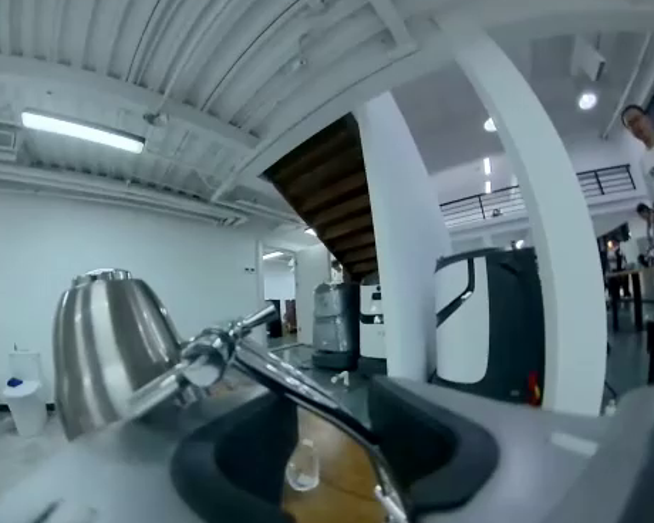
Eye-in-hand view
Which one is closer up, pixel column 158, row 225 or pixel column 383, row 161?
pixel column 383, row 161

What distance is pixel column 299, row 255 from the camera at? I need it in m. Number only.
3.86

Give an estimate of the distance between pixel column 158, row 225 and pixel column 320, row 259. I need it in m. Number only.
2.44

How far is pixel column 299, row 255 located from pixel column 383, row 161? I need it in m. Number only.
2.68

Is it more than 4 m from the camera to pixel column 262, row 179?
no

